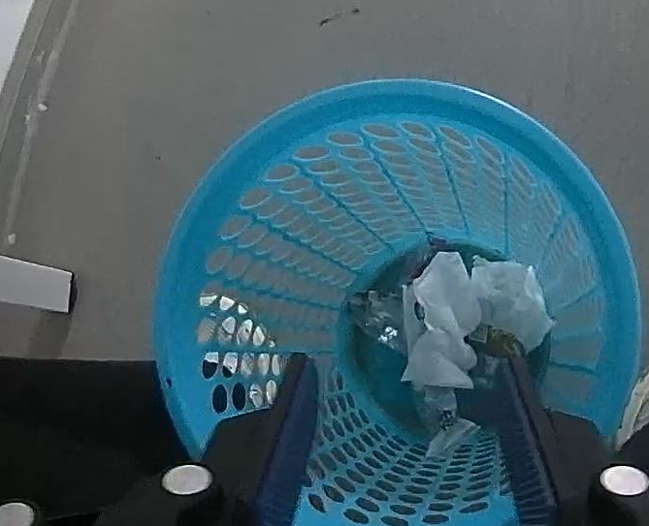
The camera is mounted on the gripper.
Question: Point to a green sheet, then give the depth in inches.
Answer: not in the image

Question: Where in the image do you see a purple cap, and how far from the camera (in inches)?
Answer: purple cap not found

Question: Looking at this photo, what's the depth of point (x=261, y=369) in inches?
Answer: roughly 16.4 inches

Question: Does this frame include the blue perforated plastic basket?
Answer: yes

